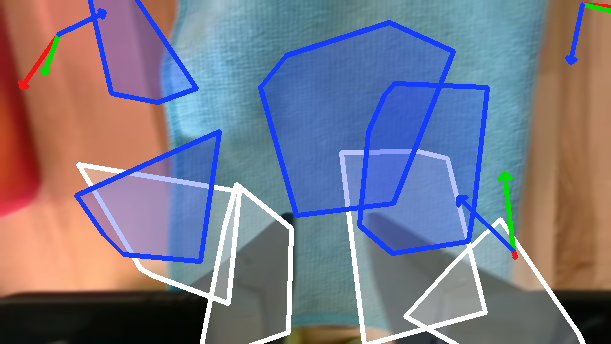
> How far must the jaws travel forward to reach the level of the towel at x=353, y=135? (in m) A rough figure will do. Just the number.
0.03
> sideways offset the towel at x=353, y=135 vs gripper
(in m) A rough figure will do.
right by 0.01
